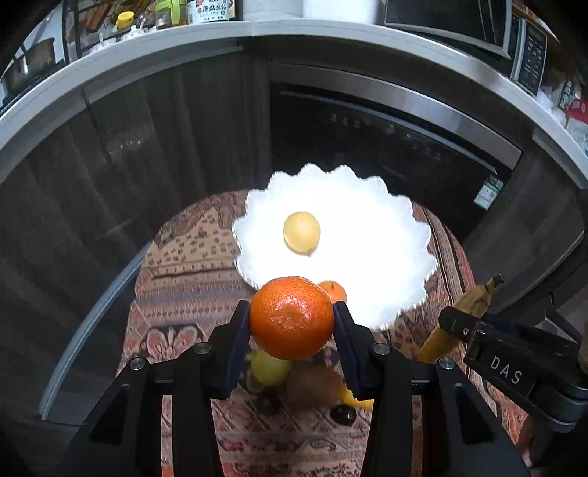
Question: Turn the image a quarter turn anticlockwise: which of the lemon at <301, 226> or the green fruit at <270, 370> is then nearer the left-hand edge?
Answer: The lemon.

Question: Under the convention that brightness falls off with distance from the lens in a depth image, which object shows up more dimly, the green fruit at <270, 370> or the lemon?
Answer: The lemon.

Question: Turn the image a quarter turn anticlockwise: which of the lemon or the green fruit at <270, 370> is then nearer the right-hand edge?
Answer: The green fruit.

